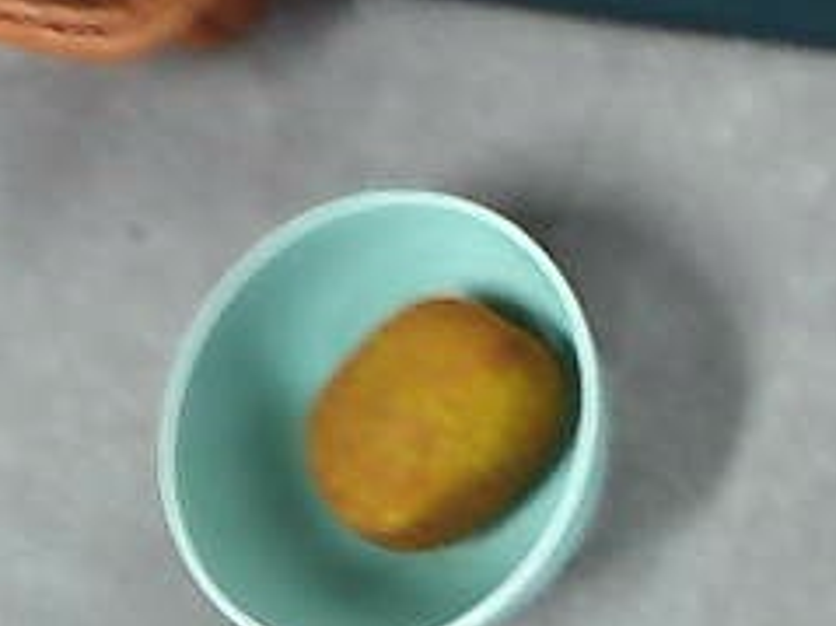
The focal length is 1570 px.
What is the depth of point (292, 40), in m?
0.50
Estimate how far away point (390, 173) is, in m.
0.47
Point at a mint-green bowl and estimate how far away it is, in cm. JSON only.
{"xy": [309, 585], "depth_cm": 42.0}
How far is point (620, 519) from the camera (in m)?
0.41
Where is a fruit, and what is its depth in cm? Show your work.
Pixel: (438, 417)
Edges: (341, 520), (529, 332)
Size in the image = sqrt((529 - 341)^2 + (520 - 332)^2) = 266 px
True size ≈ 6.8 cm
Depth = focal length * true size / size in the image = 1570 * 6.8 / 266 = 40.1 cm
